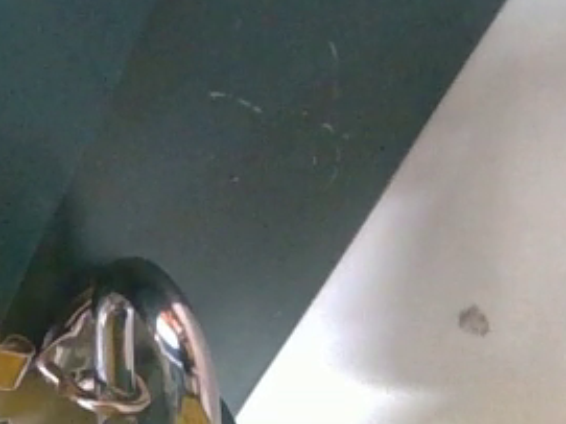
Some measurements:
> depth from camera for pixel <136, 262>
0.077 meters
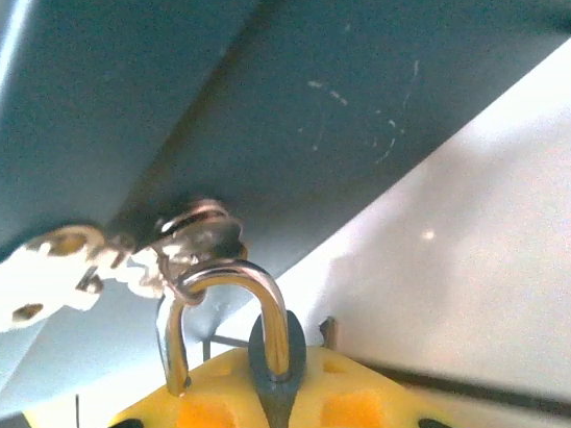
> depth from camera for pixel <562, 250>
0.070 meters
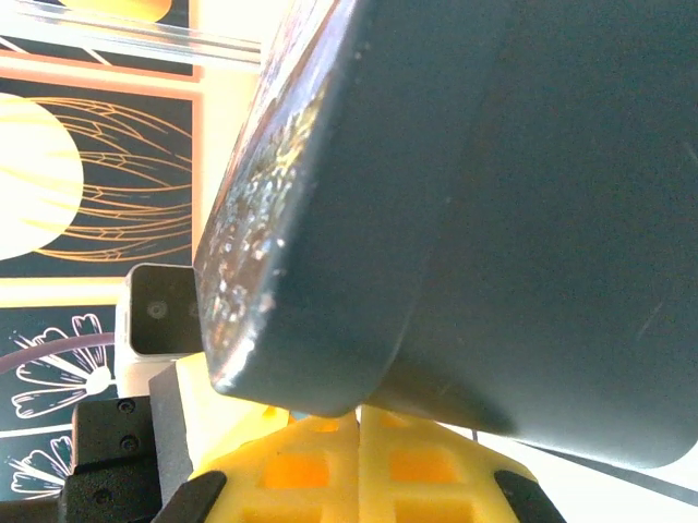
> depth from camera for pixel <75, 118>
0.677 meters
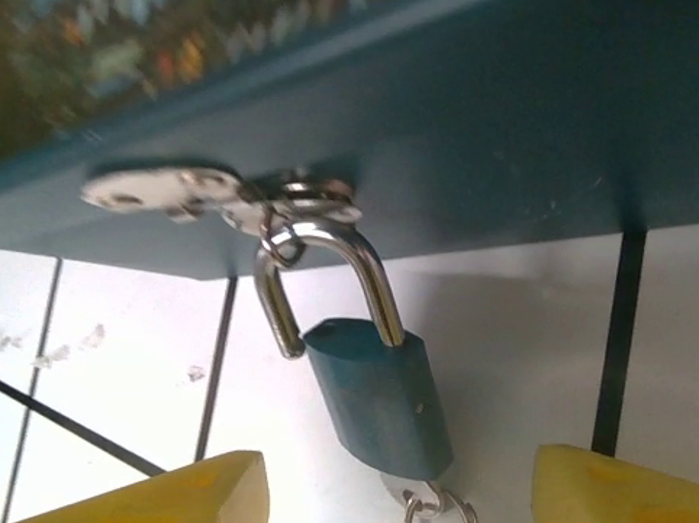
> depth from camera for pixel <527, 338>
0.102 meters
